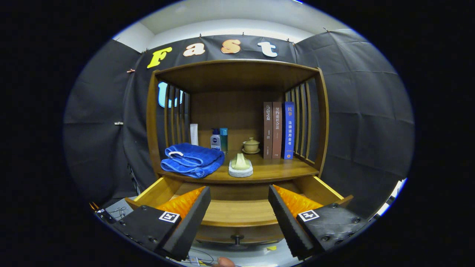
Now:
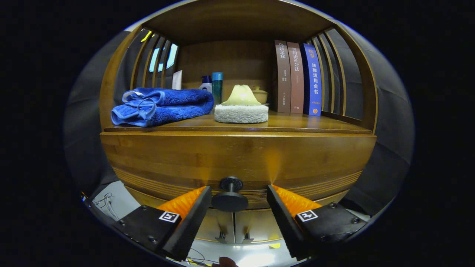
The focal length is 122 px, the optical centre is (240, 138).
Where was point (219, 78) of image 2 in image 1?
[225, 133]
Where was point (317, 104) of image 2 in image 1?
[290, 151]
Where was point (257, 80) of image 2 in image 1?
[252, 129]
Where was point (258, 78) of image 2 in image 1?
[252, 127]
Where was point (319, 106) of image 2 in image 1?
[291, 153]
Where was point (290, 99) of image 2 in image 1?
[272, 150]
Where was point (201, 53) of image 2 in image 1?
[209, 105]
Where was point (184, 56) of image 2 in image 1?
[195, 104]
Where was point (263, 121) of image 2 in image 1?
[250, 175]
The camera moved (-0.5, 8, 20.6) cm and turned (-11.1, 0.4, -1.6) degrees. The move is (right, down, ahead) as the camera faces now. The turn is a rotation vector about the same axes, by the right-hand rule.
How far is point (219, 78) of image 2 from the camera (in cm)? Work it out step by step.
In image 1: (225, 133)
Lens distortion: too large to triangulate
Estimated depth: about 33.3 cm
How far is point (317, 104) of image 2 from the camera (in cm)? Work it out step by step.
In image 1: (290, 151)
Lens distortion: too large to triangulate
Estimated depth: about 27.0 cm
